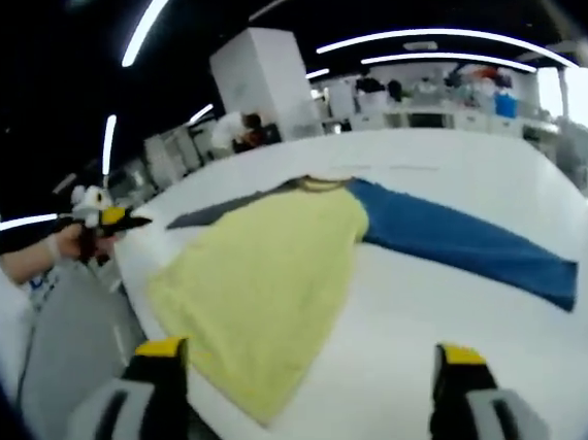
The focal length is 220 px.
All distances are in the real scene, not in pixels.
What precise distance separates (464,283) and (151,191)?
6.096 meters

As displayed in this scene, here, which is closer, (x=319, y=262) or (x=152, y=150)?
(x=319, y=262)

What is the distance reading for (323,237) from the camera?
303mm

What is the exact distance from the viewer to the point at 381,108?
2.144m

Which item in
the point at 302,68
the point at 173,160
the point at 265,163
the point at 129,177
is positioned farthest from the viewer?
the point at 173,160

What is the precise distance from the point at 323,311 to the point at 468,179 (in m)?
0.397

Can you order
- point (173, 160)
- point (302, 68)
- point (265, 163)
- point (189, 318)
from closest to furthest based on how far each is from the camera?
point (189, 318)
point (265, 163)
point (302, 68)
point (173, 160)

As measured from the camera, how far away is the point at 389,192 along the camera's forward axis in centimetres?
36.2

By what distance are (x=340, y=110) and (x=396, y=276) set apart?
257.1cm

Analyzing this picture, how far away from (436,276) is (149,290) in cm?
46.0

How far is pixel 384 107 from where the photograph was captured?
217.5cm

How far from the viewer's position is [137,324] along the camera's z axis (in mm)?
256

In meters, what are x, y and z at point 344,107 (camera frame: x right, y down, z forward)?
(0.565, -1.354, 2.283)

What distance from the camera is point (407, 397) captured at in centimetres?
9.9

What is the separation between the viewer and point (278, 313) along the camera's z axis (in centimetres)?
21.0

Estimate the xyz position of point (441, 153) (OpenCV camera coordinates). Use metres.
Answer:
(0.418, -0.209, 0.502)

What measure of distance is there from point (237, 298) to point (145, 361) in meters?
0.192

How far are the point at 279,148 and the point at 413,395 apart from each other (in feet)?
4.178

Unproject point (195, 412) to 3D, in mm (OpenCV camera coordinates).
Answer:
(-97, 172, 124)

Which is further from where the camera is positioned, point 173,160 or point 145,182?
point 173,160

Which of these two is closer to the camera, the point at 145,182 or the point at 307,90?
the point at 307,90

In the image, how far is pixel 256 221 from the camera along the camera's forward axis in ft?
1.376

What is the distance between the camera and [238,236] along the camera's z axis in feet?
1.273
